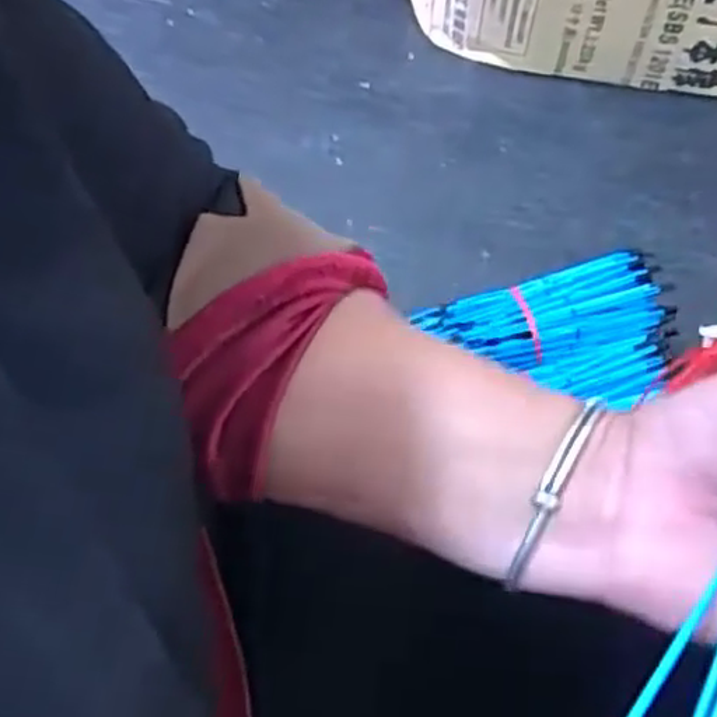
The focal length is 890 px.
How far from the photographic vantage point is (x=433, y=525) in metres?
0.265

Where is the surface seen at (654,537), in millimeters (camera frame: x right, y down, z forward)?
(80, 48, 237)

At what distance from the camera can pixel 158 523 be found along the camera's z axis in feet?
0.666

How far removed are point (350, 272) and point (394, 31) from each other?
144.2 centimetres

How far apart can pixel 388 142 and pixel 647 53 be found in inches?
18.41

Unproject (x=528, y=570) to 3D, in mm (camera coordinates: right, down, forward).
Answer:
(49, 60, 256)

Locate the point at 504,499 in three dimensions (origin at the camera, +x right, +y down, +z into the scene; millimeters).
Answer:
(43, 40, 258)

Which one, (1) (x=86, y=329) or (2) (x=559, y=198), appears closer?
(1) (x=86, y=329)

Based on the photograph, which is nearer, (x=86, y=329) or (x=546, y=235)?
(x=86, y=329)

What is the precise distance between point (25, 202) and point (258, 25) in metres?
1.575

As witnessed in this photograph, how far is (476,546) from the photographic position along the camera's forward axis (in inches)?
10.34

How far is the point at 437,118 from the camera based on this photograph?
5.037 feet

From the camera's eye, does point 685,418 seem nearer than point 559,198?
Yes

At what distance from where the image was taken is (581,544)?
0.812ft

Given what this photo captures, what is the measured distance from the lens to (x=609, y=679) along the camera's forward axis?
412mm

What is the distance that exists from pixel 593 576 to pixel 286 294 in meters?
0.123

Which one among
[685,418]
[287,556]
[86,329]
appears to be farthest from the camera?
[287,556]

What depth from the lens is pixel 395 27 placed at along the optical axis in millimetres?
1618

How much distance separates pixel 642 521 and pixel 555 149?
1346 millimetres

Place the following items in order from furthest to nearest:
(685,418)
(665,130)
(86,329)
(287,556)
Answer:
1. (665,130)
2. (287,556)
3. (685,418)
4. (86,329)

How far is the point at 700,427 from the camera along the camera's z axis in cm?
24.4

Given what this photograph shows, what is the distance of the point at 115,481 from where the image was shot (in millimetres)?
191

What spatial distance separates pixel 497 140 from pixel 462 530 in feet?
4.392
